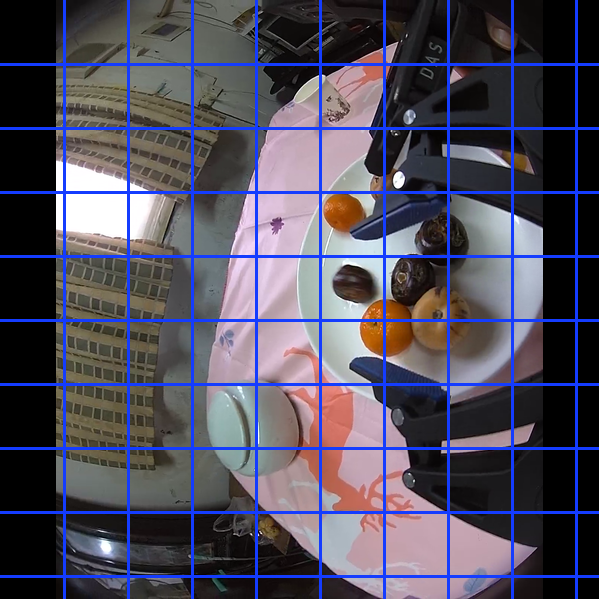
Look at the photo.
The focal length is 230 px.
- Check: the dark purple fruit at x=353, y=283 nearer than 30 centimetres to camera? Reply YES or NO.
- YES.
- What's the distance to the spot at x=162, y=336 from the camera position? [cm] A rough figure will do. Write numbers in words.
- Seventy-seven centimetres.
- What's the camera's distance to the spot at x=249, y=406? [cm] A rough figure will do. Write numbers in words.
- Twenty-four centimetres.
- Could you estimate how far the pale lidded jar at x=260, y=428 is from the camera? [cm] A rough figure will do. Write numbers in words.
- Twenty-three centimetres.
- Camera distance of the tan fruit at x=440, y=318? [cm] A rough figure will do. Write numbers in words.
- Thirteen centimetres.
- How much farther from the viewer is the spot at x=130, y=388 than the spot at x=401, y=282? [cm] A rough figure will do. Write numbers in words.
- Forty-eight centimetres.
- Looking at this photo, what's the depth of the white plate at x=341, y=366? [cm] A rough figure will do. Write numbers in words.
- Twenty centimetres.
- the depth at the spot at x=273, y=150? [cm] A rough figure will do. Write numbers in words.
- Forty-four centimetres.
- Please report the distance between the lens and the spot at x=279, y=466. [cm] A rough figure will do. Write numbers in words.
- Twenty-three centimetres.
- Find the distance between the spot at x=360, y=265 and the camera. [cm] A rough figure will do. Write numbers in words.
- Twenty-three centimetres.
